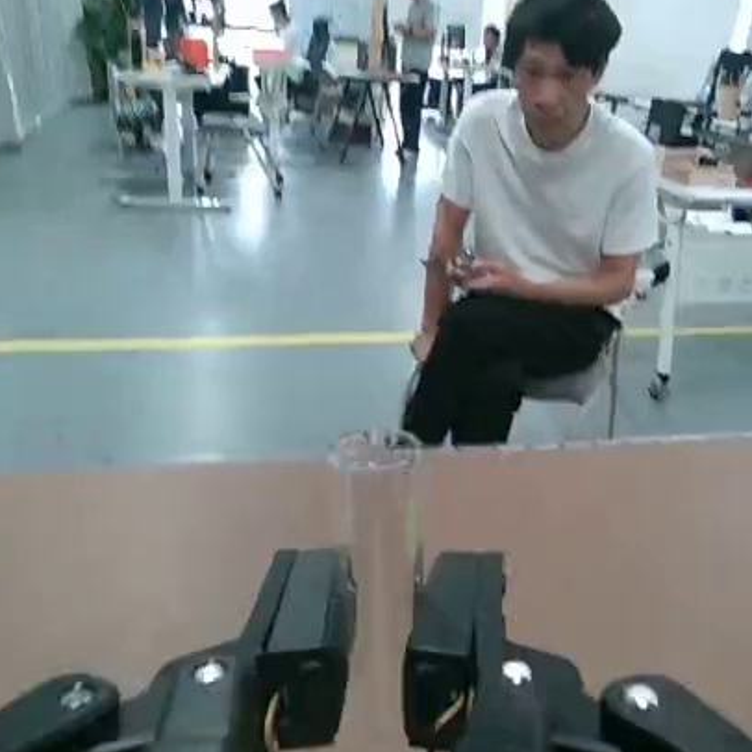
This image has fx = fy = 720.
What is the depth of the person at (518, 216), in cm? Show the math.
True size ≈ 46.2 cm
Endpoints: (440, 202), (655, 241)
Apparent size = √((655 − 440)² + (241 − 202)²) = 219 px
Distance from the camera = focal length × true size ÷ apparent size = 720 × 46.2 ÷ 219 = 151.9 cm
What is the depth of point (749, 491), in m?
0.73
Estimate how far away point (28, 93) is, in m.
5.53
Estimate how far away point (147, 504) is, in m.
0.63
